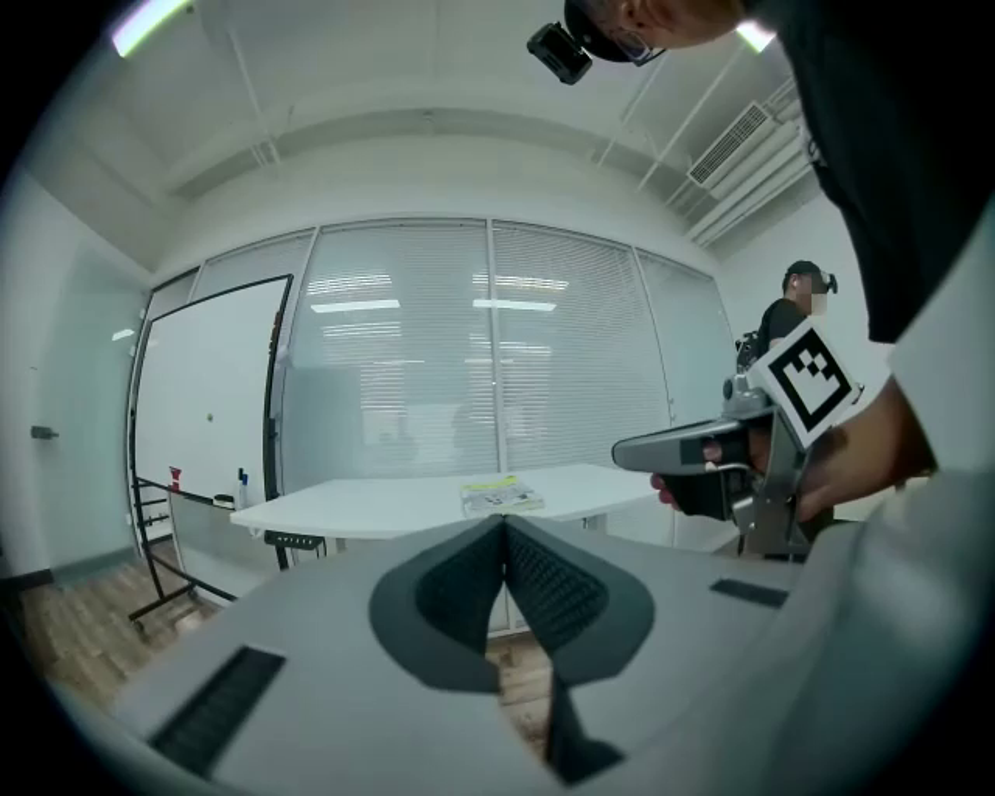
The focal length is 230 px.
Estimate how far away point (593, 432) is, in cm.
118.6
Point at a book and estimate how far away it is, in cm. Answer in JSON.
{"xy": [501, 496], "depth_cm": 58.8}
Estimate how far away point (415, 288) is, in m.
1.127
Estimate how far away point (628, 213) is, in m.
1.530
